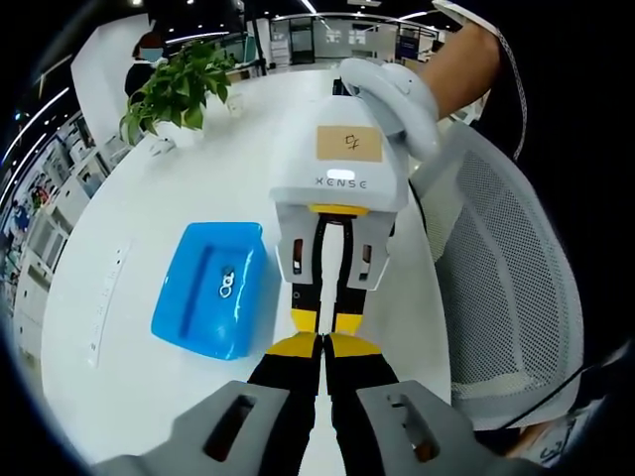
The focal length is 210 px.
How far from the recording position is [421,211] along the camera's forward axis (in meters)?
0.330

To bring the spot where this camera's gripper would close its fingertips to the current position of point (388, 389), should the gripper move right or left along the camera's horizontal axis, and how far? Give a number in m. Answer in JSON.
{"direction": "right", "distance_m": 0.018}

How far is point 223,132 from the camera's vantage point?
564 millimetres

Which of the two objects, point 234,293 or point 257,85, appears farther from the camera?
point 257,85

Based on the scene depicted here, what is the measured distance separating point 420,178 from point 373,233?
28.6 centimetres

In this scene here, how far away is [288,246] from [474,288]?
0.262 meters

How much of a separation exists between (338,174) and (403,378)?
0.228m

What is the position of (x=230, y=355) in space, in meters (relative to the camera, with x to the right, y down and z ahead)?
(-0.086, 0.110, 0.162)

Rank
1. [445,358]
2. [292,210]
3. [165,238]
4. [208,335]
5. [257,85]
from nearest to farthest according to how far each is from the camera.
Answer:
[292,210] → [445,358] → [208,335] → [165,238] → [257,85]

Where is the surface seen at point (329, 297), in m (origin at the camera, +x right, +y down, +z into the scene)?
(0.010, 0.072, 0.250)

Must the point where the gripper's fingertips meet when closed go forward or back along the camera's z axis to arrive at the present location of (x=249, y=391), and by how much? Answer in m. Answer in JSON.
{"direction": "back", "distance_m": 0.065}

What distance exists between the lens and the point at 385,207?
8.0cm

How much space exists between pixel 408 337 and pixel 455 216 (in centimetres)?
21.5

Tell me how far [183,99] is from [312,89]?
24.93 inches

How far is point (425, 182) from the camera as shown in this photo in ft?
1.162

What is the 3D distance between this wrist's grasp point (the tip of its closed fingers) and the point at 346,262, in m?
0.059

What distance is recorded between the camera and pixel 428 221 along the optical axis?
1.167 ft

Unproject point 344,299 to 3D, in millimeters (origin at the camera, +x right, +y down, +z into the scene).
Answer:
(18, 46, 154)

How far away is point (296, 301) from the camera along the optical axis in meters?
0.157

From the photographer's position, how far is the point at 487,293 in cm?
21.1

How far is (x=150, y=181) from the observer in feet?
1.454

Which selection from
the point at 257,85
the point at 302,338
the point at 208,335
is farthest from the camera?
the point at 257,85

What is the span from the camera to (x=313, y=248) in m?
0.152

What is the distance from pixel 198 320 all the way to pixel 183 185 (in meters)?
0.337

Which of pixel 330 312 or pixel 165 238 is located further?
pixel 165 238

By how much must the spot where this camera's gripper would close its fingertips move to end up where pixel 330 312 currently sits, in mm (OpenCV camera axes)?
(7, 29, 123)

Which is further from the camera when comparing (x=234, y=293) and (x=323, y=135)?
(x=234, y=293)
